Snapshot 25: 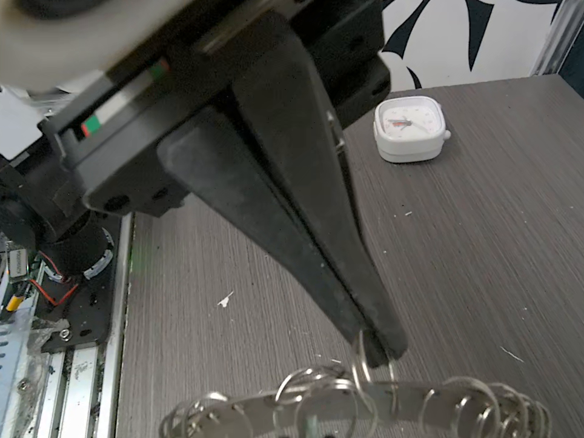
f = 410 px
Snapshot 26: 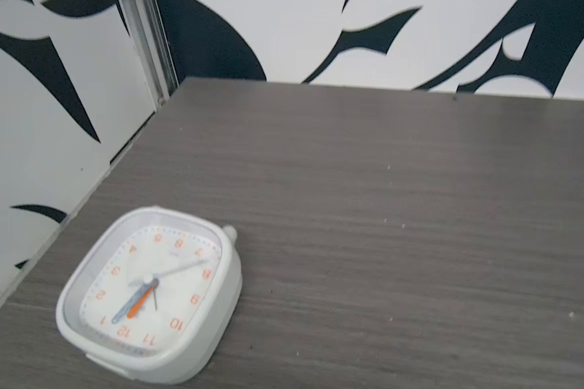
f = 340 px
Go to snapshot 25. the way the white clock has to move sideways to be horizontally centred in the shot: left.
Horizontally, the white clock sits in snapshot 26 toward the left.
